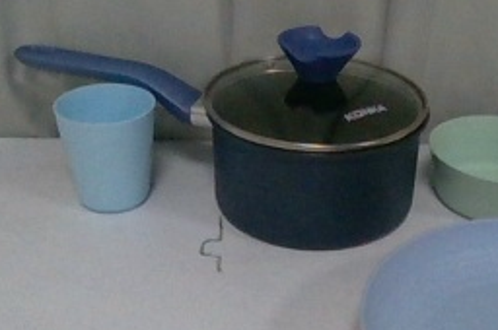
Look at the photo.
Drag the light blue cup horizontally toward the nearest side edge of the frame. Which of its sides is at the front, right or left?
Left

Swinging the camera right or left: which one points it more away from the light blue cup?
Right

